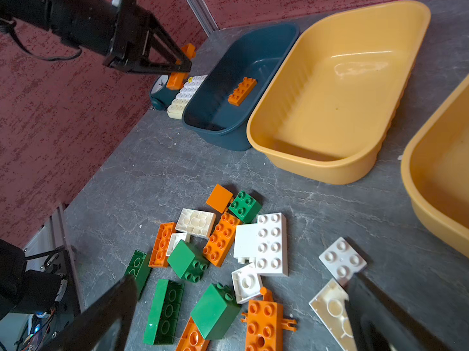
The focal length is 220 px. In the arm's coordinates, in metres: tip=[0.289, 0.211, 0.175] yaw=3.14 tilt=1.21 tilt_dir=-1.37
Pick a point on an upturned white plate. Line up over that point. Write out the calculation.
Upturned white plate: pixel (329, 307)
Spot straight below the gripper: (321, 327)
Offset right in the image ≈ 0.014 m
Offset up in the image ≈ 0.011 m
Image right, in the arm's axes = (cos(yaw), sin(yaw)) = (cos(3.14), sin(3.14)) = (-1.000, 0.002)
Image up, in the arm's axes = (-sin(yaw), cos(yaw)) = (-0.002, -1.000)
Move = offset right · image right + offset up · image up = 0.014 · (-1.000, 0.002) + 0.011 · (-0.002, -1.000) = (-0.014, -0.011) m
Target = tip + move = (0.289, 0.211) + (-0.014, -0.011) = (0.275, 0.200) m
Length of the move = √((-0.014)² + (-0.011)²) = 0.018 m
Lined up already (within 0.02 m)? 0.018 < 0.02, so yes
